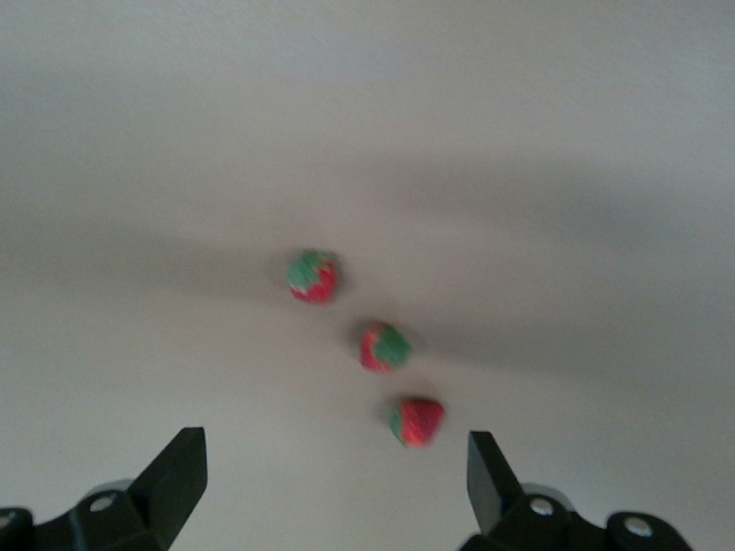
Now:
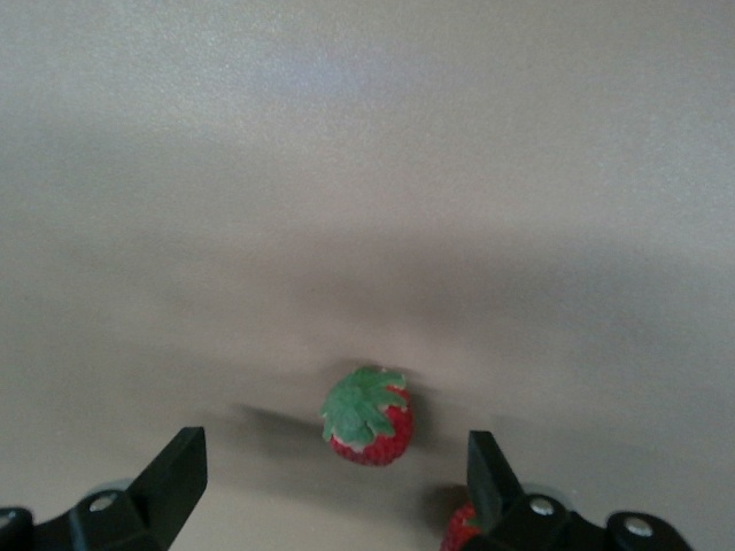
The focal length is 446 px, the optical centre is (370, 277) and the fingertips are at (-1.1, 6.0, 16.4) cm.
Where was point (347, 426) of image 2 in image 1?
[297, 280]
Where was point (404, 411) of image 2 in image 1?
[328, 272]
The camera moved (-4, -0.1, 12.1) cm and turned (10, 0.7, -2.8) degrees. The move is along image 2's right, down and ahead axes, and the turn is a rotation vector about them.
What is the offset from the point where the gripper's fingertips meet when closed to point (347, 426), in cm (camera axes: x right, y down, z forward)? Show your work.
Same point in image 1: (297, 280)
Lens distortion: small
Corrected for the turn = (297, 280) rotated by (-10, -0.7, 2.8) degrees = (288, 355)
Shift in y = 355 − 426 = -71 px
Pixels from centre = 355 − 277 = 78 px
Depth = (focal length × move down − pixels from centre × move ahead) ÷ shift = (446 × (-0.1) − 78 × 12.1) ÷ (-71) = (-44.6 − 943.8) ÷ (-71) = -988.4 ÷ (-71) = 13.9 cm
Right of the camera = (x − centre x) × depth ÷ focal length = (347 − 370) × 13.9 ÷ 446 = -0.7 cm
Down from the camera = (y − centre y) × depth ÷ focal length = (426 − 277) × 13.9 ÷ 446 = 4.6 cm
From the fingertips = (right, down, depth) − fingertips = (-0.7, 4.6, 13.9) − (-1.1, 6.0, 16.4) = (0.4, -1.4, -2.5) cm
Would closing now pinch that exact spot? maybe
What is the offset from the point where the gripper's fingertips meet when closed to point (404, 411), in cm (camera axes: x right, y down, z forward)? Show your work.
Same point in image 1: (328, 272)
Lens distortion: small
Corrected for the turn = (328, 272) rotated by (-10, -0.7, 2.8) degrees = (320, 348)
Shift in x = 320 − 404 = -84 px
Pixels from centre = 320 − 370 = -50 px
Depth = (focal length × move right − pixels from centre × move ahead) ÷ shift = (446 × (-4) − (-50) × 12.1) ÷ (-84) = (-1784 − (-605)) ÷ (-84) = -1179 ÷ (-84) = 14.0 cm
Right of the camera = (x − centre x) × depth ÷ focal length = (404 − 370) × 14.0 ÷ 446 = 1.1 cm
Down from the camera = (y − centre y) × depth ÷ focal length = (411 − 277) × 14.0 ÷ 446 = 4.2 cm
From the fingertips = (right, down, depth) − fingertips = (1.1, 4.2, 14.0) − (-1.1, 6.0, 16.4) = (2.2, -1.8, -2.4) cm
Would closing now pinch that exact spot? no
